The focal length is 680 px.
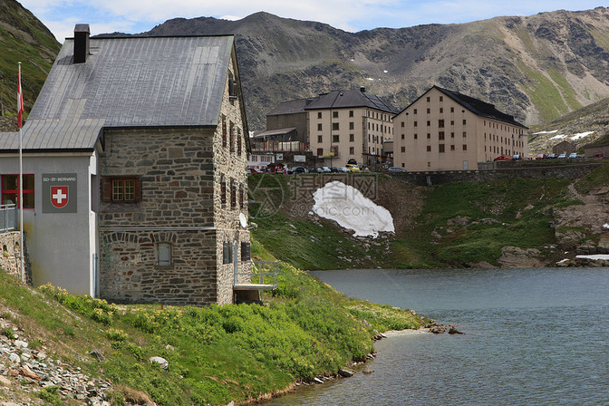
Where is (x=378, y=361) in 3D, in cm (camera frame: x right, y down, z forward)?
(425, 911, 3945)

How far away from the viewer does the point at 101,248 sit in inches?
1425

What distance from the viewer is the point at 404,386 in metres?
33.1

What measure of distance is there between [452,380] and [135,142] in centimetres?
2049

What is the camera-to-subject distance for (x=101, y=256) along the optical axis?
36.1 meters

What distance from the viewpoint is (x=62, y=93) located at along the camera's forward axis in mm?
38464

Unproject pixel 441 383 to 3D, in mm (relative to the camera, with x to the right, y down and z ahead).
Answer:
(6742, 8877, 33626)

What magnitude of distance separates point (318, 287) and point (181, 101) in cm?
2433

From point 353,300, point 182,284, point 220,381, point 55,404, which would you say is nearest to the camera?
point 55,404

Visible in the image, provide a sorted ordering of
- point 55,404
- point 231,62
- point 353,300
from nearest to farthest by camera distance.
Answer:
point 55,404
point 231,62
point 353,300

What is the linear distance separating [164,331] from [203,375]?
3090mm

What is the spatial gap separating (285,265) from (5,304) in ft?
132

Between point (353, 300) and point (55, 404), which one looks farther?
point (353, 300)

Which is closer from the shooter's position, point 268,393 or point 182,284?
point 268,393

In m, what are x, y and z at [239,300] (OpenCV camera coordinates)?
(-3.89, 5.85, 41.14)

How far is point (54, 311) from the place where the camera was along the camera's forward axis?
27.3 m

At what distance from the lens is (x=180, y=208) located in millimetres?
35968

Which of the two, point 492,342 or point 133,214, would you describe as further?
point 492,342

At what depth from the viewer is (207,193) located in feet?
117

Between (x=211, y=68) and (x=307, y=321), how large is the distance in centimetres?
1556

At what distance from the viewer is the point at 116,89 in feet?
127

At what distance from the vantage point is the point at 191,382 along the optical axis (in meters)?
27.4

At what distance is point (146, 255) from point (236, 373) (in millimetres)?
9283
